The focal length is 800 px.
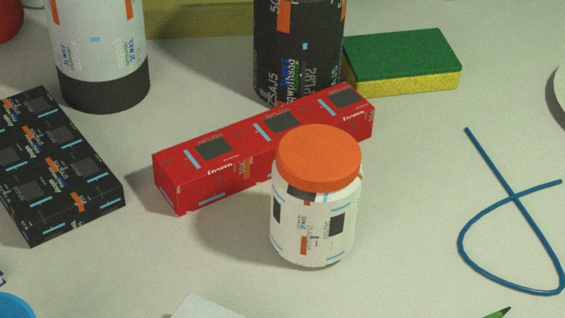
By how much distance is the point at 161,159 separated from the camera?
2.221 ft

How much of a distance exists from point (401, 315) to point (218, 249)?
6.13 inches

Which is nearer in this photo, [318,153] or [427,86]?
[318,153]

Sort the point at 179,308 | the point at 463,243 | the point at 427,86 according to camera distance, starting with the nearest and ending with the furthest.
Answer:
1. the point at 179,308
2. the point at 463,243
3. the point at 427,86

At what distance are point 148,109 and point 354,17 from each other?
0.896 feet

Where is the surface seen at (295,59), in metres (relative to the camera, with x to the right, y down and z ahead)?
(0.012, -0.091, 0.737)

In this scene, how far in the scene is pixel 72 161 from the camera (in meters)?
0.69

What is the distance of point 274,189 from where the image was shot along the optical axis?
0.61 metres

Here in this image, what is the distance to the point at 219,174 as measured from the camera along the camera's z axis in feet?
2.21

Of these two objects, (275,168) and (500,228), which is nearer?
(275,168)

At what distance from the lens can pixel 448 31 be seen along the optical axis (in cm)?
89.7

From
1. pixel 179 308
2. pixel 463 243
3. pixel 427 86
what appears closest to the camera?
pixel 179 308

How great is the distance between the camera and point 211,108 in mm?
786

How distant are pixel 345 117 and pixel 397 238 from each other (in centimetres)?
12.3

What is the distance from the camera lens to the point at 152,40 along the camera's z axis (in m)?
0.87

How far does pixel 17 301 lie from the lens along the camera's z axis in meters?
0.51

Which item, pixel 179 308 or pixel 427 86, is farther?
pixel 427 86

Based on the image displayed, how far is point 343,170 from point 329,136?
0.125 feet

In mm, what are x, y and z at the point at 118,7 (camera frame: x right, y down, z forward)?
(-144, -132, 705)

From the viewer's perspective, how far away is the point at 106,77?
0.74 m

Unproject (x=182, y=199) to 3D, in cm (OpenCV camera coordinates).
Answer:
(-8.3, 3.3, 66.7)

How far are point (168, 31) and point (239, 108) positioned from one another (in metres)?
0.14

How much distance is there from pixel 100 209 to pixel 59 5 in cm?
18.1
